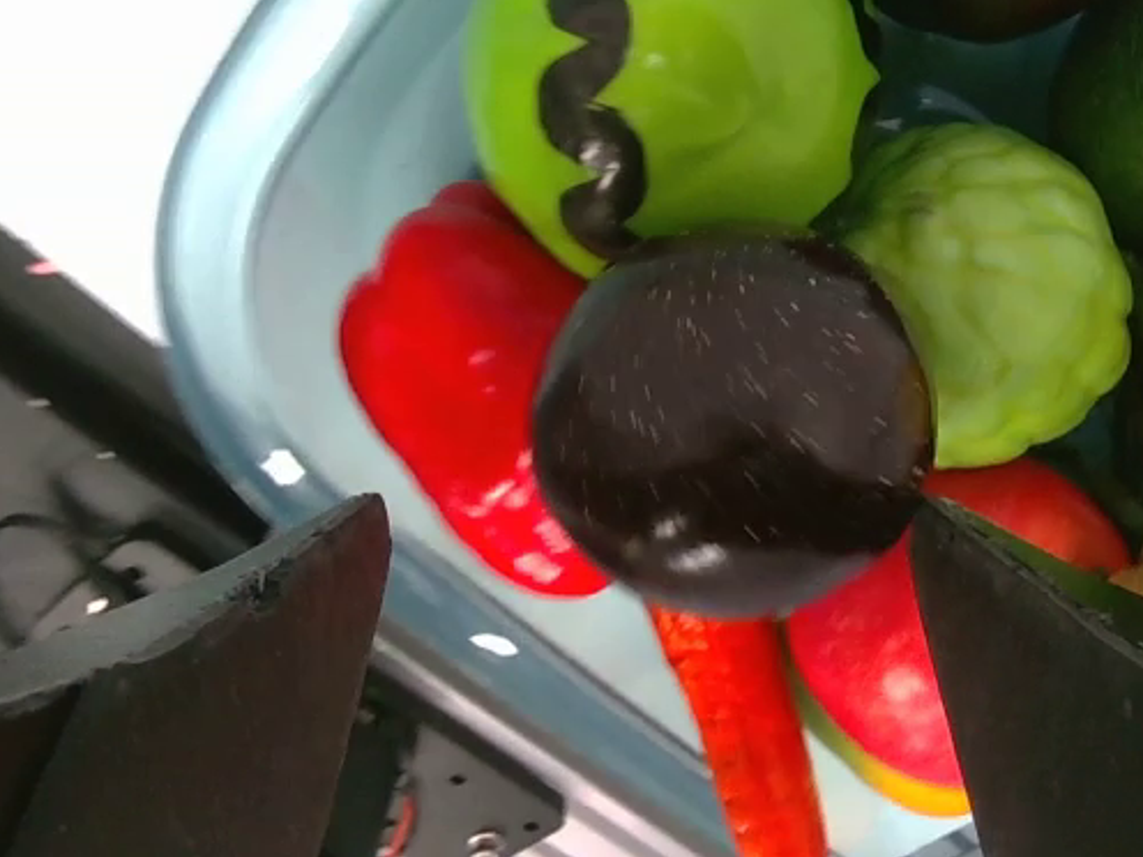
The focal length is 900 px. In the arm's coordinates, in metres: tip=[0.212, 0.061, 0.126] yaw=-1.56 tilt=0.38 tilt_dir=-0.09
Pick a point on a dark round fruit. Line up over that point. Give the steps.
Dark round fruit: pixel (731, 427)
Where the gripper would land: (637, 498)
Offset right in the image ≈ 0.013 m
Offset up in the image ≈ 0.023 m
Image right, in the arm's axes = (cos(yaw), sin(yaw)) = (cos(-1.56), sin(-1.56)) = (0.011, -1.000)
Image up, in the arm's axes = (-sin(yaw), cos(yaw)) = (1.000, 0.011)
Move = offset right × image right + offset up × image up = 0.013 × (0.011, -1.000) + 0.023 × (1.000, 0.011) = (0.023, -0.013) m
Target = tip + move = (0.212, 0.061) + (0.023, -0.013) = (0.235, 0.048) m
Length of the move = √(0.023² + (-0.013)²) = 0.026 m
Lined up already (within 0.02 m)? 0.026 ≥ 0.02, so no
